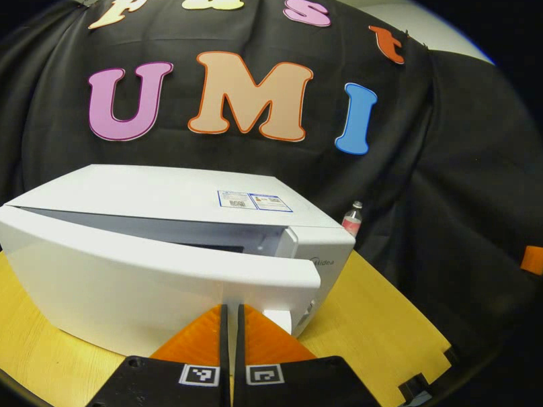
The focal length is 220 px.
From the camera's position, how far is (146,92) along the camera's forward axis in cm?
47.5

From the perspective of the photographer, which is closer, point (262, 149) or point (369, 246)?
point (262, 149)

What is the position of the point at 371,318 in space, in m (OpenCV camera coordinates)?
(0.232, 0.271, 0.369)

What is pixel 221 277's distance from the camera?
0.385ft

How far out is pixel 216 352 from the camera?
0.08 meters

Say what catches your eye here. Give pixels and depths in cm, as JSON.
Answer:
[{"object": "wooden table", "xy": [375, 319], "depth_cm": 36.4}]

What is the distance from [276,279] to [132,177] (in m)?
0.26

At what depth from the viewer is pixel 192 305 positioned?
0.400 feet

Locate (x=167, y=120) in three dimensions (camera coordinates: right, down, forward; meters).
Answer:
(-0.286, -0.280, 0.525)

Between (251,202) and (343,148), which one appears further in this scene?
(343,148)

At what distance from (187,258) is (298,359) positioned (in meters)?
0.09

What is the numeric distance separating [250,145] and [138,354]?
61.3 centimetres

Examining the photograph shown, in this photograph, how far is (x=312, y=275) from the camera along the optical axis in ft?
0.46

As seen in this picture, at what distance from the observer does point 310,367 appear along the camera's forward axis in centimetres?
6.2

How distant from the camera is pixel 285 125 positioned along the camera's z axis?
23.80 inches

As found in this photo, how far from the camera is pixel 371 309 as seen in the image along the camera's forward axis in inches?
15.51

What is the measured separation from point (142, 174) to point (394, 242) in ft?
3.12

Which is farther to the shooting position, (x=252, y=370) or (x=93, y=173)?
(x=93, y=173)
